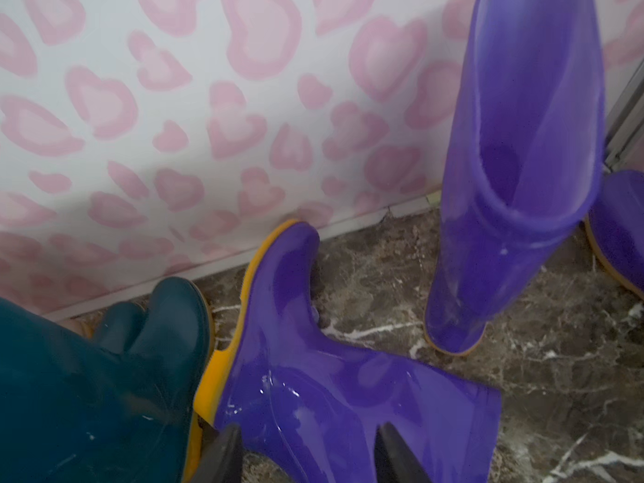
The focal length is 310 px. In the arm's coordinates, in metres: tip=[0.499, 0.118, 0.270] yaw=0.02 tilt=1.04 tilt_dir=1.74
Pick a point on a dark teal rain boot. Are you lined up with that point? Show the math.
Dark teal rain boot: at (28, 432)
Where the gripper would land, going straight down: (373, 463)
Offset right in the image ≈ -0.198 m
Offset up in the image ≈ 0.011 m
Image right, in the arm's axes = (cos(yaw), sin(yaw)) = (cos(0.02), sin(0.02)) = (1.000, 0.020)
Image up, in the arm's axes = (-sin(yaw), cos(yaw)) = (-0.020, 1.000)
Move = offset right · image right + offset up · image up = -0.198 · (1.000, 0.020) + 0.011 · (-0.020, 1.000) = (-0.198, 0.007) m
Goal = tip + move = (0.499, 0.118) + (-0.198, 0.007) = (0.301, 0.125) m
Length of the move = √((-0.198)² + 0.007²) = 0.198 m
Lined up (within 0.02 m)? 0.198 ≥ 0.02, so no
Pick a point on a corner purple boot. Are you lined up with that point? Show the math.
Corner purple boot: at (557, 90)
Where the gripper would land, going straight down: (373, 463)
Offset right in the image ≈ 0.101 m
Offset up in the image ≈ 0.107 m
Image right, in the arm's axes = (cos(yaw), sin(yaw)) = (cos(0.02), sin(0.02)) = (1.000, 0.020)
Image up, in the arm's axes = (-sin(yaw), cos(yaw)) = (-0.020, 1.000)
Move = offset right · image right + offset up · image up = 0.101 · (1.000, 0.020) + 0.107 · (-0.020, 1.000) = (0.099, 0.109) m
Goal = tip + move = (0.499, 0.118) + (0.099, 0.109) = (0.598, 0.227) m
Length of the move = √(0.099² + 0.109²) = 0.147 m
Lined up (within 0.02 m)? 0.147 ≥ 0.02, so no
